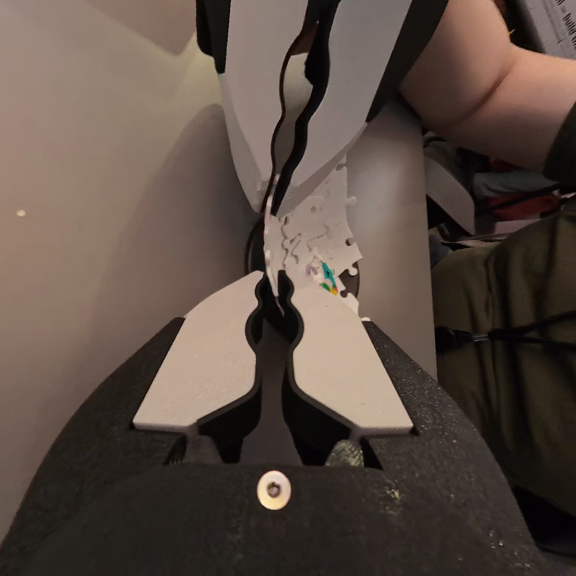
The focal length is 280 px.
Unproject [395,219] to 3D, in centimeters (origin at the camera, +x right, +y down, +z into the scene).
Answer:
(9.5, -6.1, 25.9)

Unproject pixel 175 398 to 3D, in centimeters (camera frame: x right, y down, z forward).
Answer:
(-2.7, 2.7, 6.7)

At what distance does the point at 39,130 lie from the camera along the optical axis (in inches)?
4.91

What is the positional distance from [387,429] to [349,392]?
12 mm

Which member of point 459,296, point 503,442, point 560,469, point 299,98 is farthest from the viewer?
point 459,296

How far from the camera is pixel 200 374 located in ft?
0.24

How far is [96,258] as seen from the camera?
127mm

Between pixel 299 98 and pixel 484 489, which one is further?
pixel 299 98

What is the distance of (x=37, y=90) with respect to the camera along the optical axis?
12.7 centimetres

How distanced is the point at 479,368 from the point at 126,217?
0.39 metres

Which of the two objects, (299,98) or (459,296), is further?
(459,296)

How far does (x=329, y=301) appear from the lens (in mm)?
105

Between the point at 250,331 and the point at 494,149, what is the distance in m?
0.40

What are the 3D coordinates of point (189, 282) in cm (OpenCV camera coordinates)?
(-5.3, -0.3, 14.8)

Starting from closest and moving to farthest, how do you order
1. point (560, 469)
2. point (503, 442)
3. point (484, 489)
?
point (484, 489), point (560, 469), point (503, 442)

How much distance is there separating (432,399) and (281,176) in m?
0.11

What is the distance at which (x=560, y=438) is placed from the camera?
11.00 inches

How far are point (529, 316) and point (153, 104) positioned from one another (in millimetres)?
398

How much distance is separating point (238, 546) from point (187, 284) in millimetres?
122

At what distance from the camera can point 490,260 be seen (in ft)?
1.26

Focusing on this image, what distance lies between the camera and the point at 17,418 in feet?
0.34

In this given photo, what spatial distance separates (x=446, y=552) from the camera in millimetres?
43

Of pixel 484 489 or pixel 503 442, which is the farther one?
pixel 503 442
